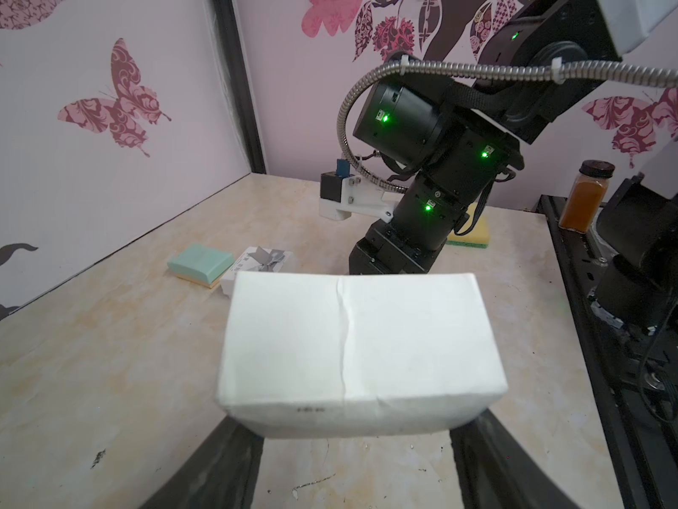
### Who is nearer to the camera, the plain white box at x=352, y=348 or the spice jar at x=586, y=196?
The plain white box

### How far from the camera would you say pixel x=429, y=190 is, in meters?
About 0.241 meters

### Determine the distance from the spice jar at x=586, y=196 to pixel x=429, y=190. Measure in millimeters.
About 396 millimeters

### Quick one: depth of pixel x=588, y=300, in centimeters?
About 34.9 centimeters

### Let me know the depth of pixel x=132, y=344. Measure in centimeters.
About 35.9 centimeters

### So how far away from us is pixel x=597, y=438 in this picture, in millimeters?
About 244 millimeters

